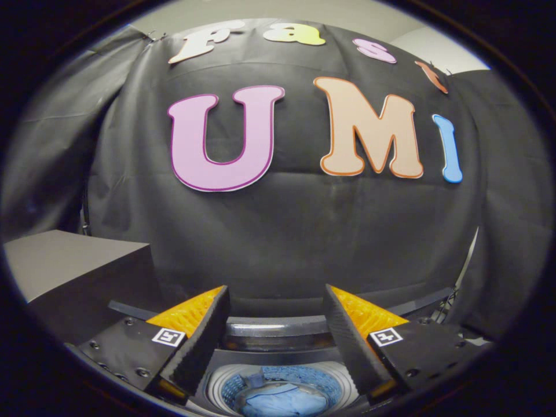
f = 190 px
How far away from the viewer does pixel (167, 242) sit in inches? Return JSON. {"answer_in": 17}
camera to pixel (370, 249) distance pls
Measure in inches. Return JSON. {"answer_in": 17}
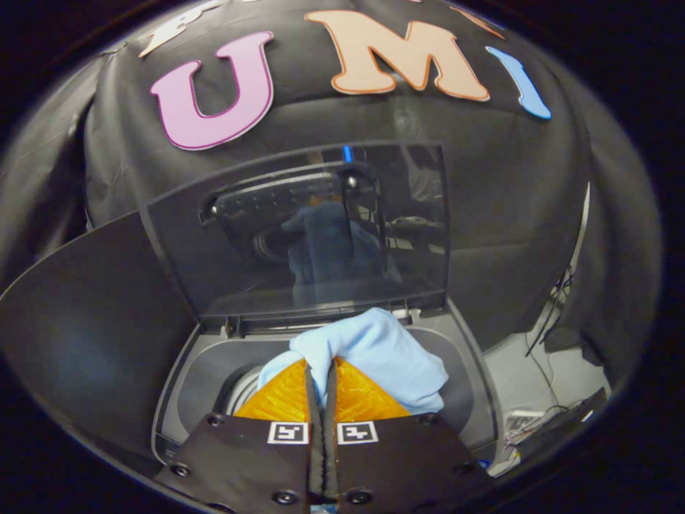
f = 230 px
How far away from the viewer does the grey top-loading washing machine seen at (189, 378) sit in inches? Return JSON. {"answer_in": 8}
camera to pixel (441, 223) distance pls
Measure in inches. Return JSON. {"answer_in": 9}
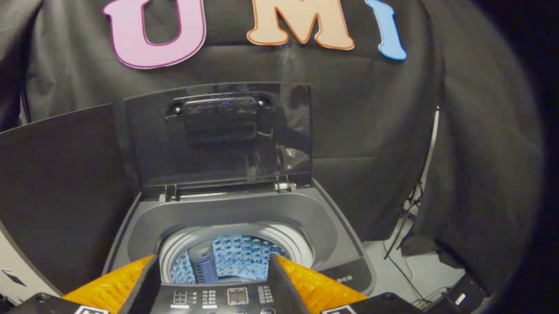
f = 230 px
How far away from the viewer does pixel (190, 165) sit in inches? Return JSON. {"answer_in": 16}
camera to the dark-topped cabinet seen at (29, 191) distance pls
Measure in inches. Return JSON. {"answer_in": 4}
